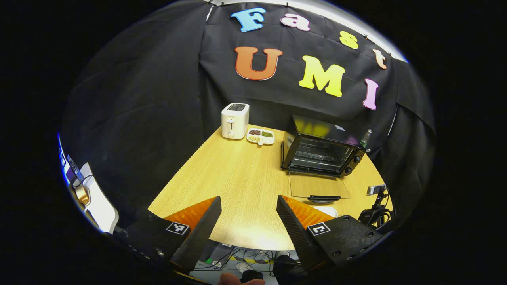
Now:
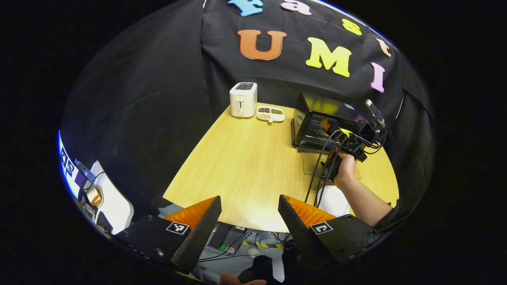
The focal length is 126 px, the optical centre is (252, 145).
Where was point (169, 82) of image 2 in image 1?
[165, 96]
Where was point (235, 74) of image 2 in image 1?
[228, 94]
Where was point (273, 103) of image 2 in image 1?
[263, 125]
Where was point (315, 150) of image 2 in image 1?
[304, 173]
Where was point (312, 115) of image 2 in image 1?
[301, 138]
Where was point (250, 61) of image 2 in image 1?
[244, 80]
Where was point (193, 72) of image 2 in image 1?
[188, 88]
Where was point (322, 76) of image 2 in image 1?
[314, 98]
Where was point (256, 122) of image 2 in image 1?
[246, 144]
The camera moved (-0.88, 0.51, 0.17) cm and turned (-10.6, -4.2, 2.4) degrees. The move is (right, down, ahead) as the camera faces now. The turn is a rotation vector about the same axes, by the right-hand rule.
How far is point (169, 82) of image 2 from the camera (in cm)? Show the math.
Same point in image 1: (165, 96)
Lens distortion: too large to triangulate
Estimated depth ~ 51.5 cm
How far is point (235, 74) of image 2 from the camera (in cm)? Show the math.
Same point in image 1: (228, 94)
Lens distortion: too large to triangulate
Estimated depth ~ 75.3 cm
